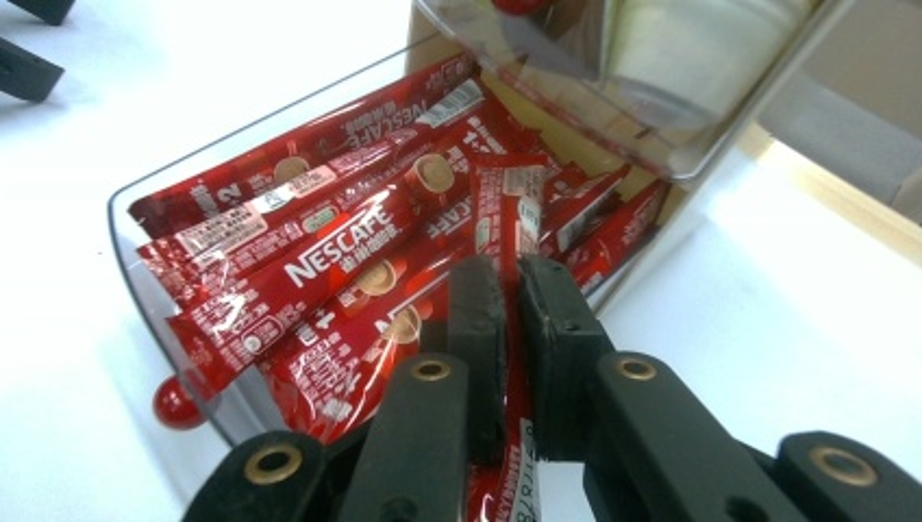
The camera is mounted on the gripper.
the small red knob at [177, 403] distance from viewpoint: 136mm
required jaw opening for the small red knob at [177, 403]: 10mm
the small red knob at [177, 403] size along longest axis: 15mm
